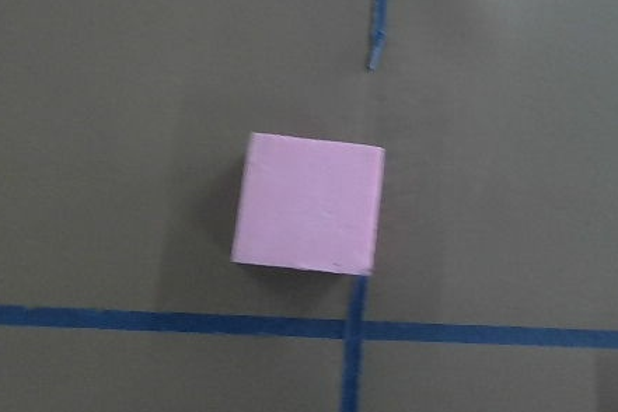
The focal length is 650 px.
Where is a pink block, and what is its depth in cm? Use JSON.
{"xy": [311, 192], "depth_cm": 29.4}
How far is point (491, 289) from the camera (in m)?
0.357
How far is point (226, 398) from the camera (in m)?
0.326
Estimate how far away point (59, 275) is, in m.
0.326
